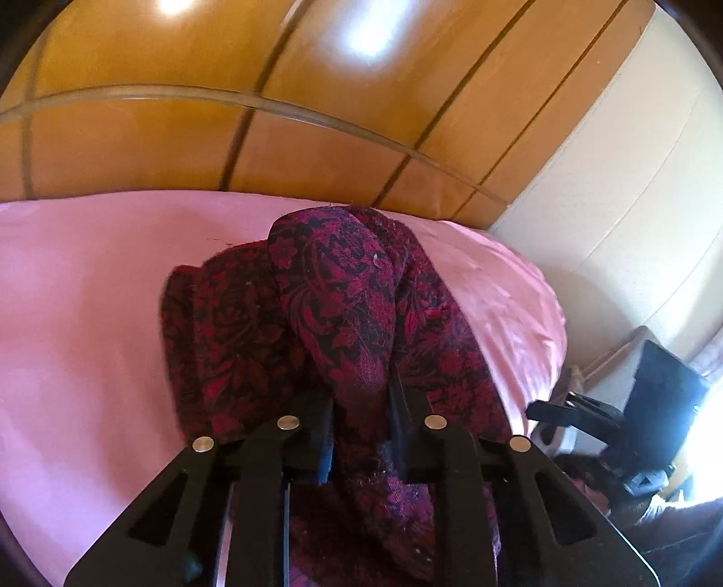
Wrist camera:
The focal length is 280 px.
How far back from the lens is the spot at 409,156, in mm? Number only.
594
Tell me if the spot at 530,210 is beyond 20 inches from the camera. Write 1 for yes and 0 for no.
1
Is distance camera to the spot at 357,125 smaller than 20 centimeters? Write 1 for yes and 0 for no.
0
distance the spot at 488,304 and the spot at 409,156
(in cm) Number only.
38.7
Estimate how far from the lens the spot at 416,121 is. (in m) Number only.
0.508
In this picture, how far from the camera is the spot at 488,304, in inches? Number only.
22.5
